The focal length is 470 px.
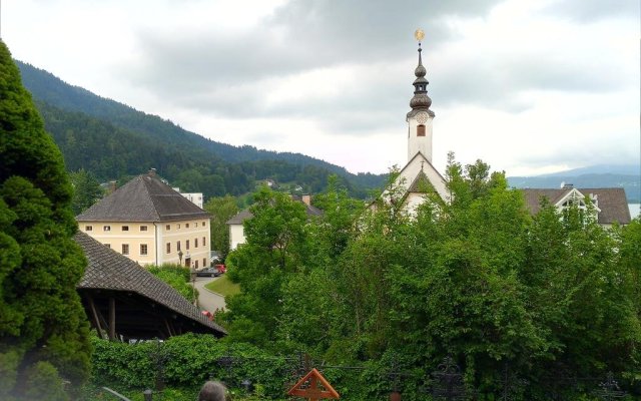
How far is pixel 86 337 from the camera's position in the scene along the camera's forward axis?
6754 mm

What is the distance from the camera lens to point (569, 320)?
10547 mm

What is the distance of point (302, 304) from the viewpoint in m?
14.6

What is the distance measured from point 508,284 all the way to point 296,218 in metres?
9.36

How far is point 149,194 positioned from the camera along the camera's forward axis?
4578 centimetres

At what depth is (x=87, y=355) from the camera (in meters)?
6.62

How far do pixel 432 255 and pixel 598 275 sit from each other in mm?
3709

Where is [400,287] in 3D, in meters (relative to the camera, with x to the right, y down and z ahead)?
(1.79, 1.95, 10.52)

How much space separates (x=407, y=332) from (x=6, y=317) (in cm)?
783

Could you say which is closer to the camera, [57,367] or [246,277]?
[57,367]

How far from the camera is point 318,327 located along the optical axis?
1447cm

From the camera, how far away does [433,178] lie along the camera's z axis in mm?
34219

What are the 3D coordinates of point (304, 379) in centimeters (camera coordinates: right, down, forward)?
(-26, 305, 800)

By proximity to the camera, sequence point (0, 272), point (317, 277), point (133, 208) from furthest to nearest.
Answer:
point (133, 208) > point (317, 277) > point (0, 272)

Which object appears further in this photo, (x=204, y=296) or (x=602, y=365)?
(x=204, y=296)

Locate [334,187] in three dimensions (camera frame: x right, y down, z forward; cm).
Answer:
(50, -46, 1739)

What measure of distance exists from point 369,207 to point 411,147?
87.1 feet

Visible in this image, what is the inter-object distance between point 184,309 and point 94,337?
2.81 meters

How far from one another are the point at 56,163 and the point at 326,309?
869cm

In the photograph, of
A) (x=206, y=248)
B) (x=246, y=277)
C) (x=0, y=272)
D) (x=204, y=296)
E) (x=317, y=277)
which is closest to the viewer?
(x=0, y=272)

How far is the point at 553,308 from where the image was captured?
32.6 ft

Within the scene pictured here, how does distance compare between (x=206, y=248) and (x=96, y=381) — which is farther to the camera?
(x=206, y=248)

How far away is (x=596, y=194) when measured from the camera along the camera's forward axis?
46.7 m
